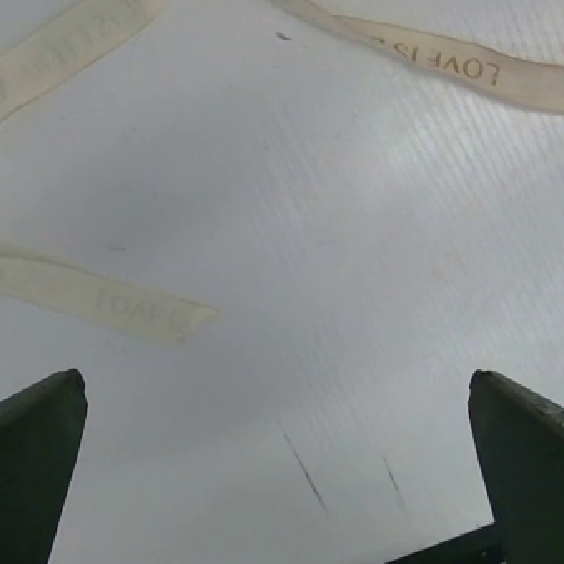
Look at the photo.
Give the along-axis distance from the fingertip plane to the cream ribbon. Write numbers in words.
Two hundred nineteen millimetres.
Relative to the gripper, how far over to the left or right is the cream ribbon? Write numbers in words.
Left by seventy-eight millimetres.
